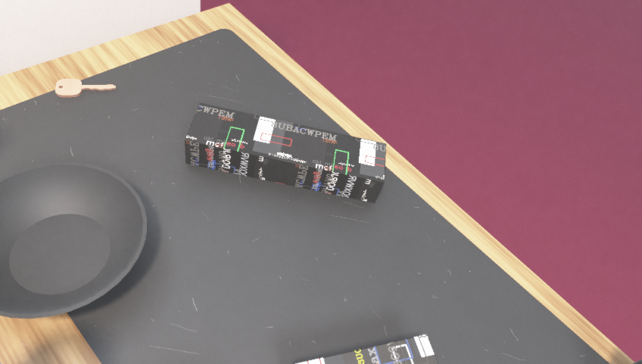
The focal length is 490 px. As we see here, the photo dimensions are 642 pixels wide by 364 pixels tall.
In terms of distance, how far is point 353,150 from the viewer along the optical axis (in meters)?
0.481

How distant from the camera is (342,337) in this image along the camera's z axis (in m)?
0.401

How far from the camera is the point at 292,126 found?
1.592 feet

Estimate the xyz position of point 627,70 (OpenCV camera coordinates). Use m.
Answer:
(1.307, -0.472, 2.091)

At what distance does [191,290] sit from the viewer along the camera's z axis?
1.318ft

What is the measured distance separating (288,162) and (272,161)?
0.015 m

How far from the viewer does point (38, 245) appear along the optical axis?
1.300 feet

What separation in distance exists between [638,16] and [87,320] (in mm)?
2837

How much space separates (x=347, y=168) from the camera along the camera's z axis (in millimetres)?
465

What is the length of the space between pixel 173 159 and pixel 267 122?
0.098 meters

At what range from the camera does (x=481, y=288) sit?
0.454 meters

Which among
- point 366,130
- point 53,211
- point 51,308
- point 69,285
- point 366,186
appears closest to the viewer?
point 51,308

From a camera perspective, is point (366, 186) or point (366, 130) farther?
point (366, 130)

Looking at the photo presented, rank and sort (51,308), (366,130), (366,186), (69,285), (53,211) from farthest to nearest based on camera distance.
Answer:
(366,130), (366,186), (53,211), (69,285), (51,308)

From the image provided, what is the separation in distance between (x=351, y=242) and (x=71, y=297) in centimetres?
23.6

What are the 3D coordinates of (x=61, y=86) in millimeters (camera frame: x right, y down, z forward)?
(-267, -98, 506)

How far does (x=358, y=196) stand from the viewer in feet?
1.593

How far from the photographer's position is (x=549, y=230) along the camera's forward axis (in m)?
1.464

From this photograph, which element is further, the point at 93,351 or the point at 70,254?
the point at 70,254

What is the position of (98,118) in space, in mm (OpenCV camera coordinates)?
(-222, -63, 491)

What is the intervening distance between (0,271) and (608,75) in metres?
2.260

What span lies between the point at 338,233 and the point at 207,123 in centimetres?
16.2

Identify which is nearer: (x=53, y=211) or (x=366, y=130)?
(x=53, y=211)
